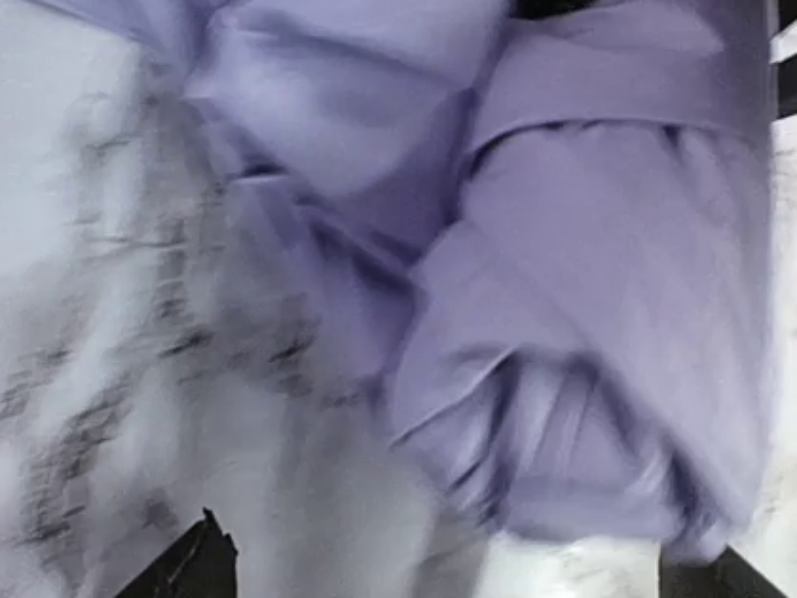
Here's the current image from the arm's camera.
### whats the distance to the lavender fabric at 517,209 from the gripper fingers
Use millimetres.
57 millimetres.

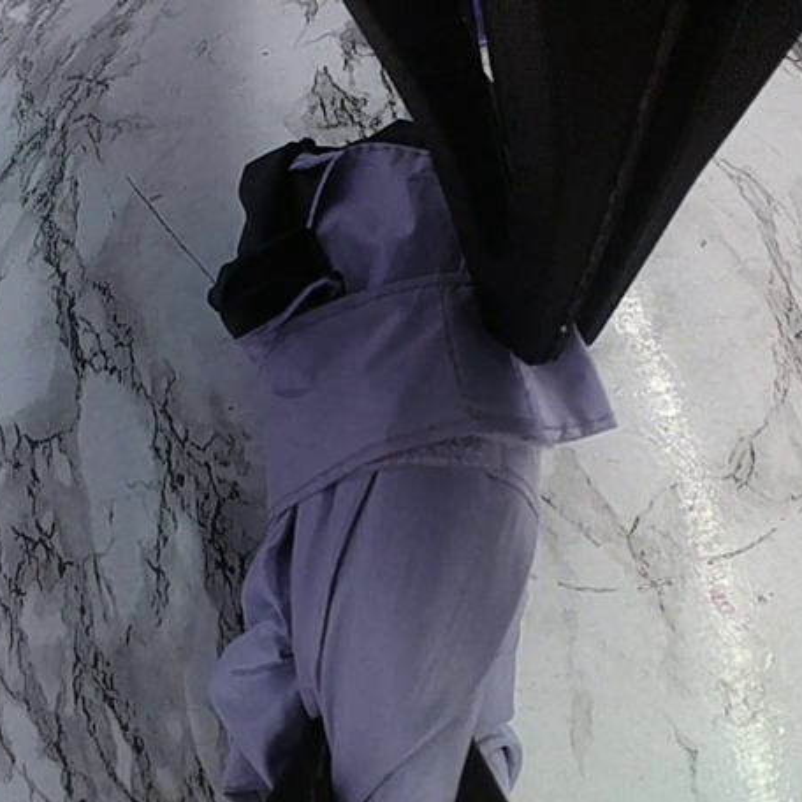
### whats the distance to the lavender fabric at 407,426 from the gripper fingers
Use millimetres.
55 millimetres.

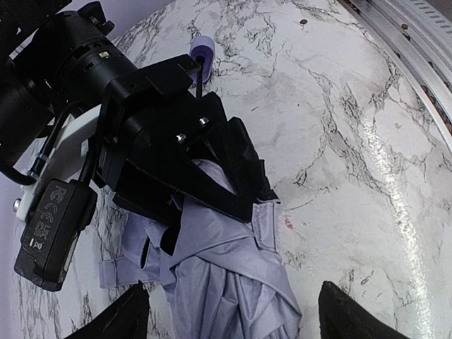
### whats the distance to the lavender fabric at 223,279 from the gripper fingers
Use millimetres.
17 millimetres.

